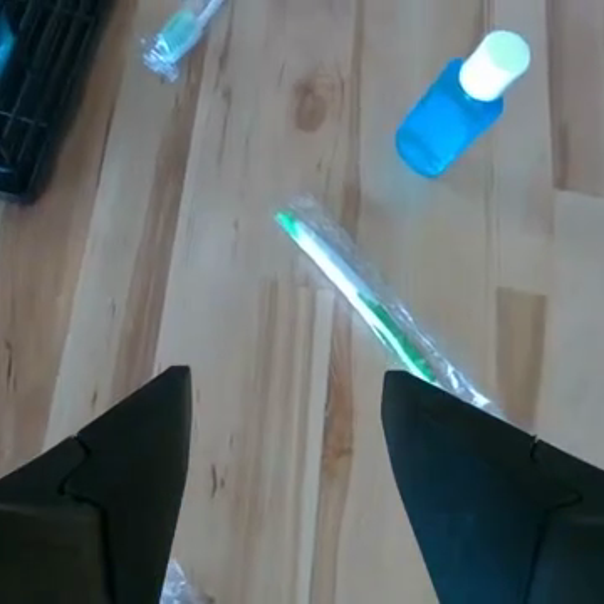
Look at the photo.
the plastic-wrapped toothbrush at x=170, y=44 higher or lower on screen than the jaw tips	higher
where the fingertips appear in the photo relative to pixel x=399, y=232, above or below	below
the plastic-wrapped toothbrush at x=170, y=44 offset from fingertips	5 cm left, 9 cm up and 24 cm forward
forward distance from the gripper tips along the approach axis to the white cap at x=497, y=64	16 cm
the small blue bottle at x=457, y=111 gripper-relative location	10 cm right, 5 cm up and 18 cm forward
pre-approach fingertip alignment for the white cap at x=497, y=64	10 cm right and 7 cm up
